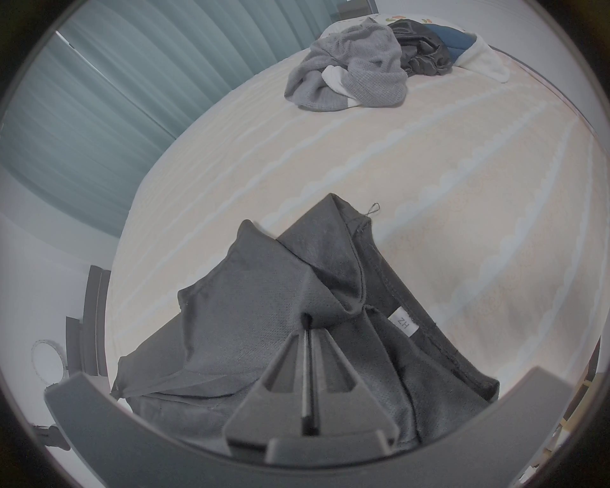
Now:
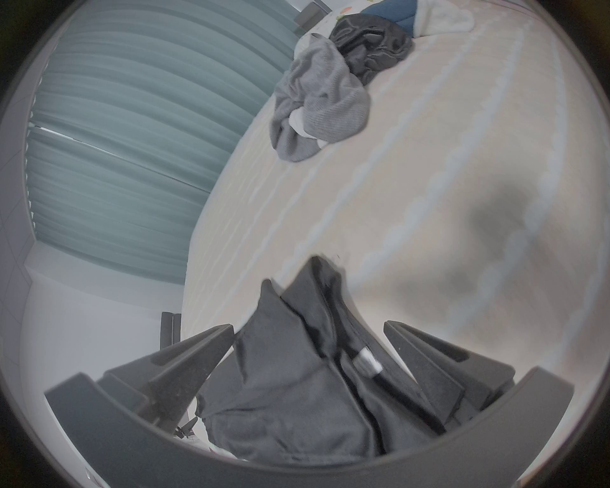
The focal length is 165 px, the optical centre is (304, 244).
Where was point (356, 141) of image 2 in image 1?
[391, 112]
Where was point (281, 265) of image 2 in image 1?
[278, 205]
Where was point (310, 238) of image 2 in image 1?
[328, 179]
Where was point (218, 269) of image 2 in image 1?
[171, 213]
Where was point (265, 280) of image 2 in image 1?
[247, 222]
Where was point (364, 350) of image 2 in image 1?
[399, 310]
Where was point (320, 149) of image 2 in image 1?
[348, 107]
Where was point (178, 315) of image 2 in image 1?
[108, 271]
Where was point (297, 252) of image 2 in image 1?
[306, 191]
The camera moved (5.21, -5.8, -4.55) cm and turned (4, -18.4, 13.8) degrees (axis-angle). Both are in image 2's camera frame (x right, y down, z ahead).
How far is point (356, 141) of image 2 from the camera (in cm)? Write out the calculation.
Match in image 1: (391, 112)
Lens distortion: too large to triangulate
Depth ≈ 18.4 cm
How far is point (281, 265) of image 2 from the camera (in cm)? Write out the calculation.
Match in image 1: (278, 205)
Lens distortion: small
With the camera's turn undone = (278, 205) rotated by (-4, 18.4, -13.8) degrees = (324, 218)
Disparity in y = 218 - 265 = -47 px
Pixels from centre = 218 - 244 = -26 px
Depth = (focal length * move down - pixels from centre * move ahead) / disparity = (165 * (-5.8) - (-26) * (-4.55)) / (-47) = (-957 - 118.3) / (-47) = -1075.3 / (-47) = 22.9 cm
